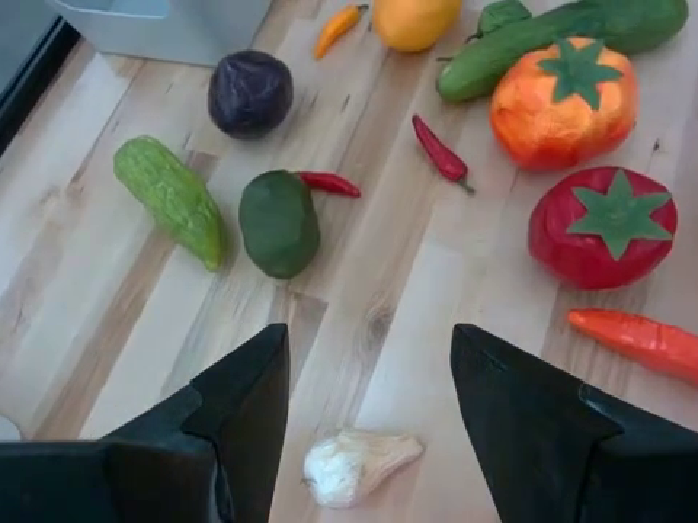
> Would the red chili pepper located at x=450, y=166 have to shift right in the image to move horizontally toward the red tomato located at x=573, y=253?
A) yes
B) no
A
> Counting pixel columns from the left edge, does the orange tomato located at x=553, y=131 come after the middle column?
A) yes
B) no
A
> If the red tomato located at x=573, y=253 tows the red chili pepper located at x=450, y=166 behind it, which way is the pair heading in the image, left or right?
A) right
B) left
A
